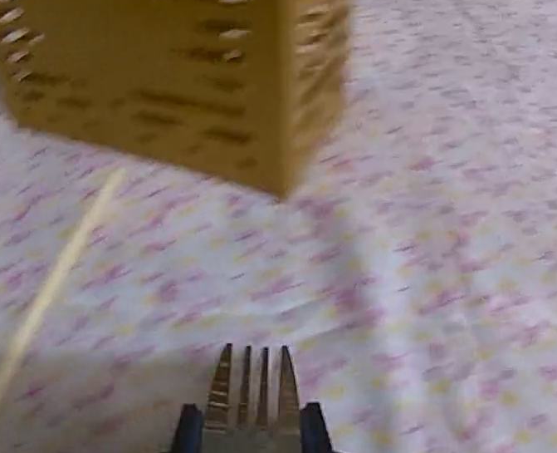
Depth-wise, which is further back, pixel (320, 380) or pixel (553, 21)? Tell me briefly.

Pixel (553, 21) lies farther out.

I want to know how far pixel (13, 46) is from the camera. Measure in millimetres. Tell me briefly.

Pixel (13, 46) sits about 196 mm away.

quick q: pixel (151, 228) farther from cam than pixel (475, 160)? (yes/no)

no

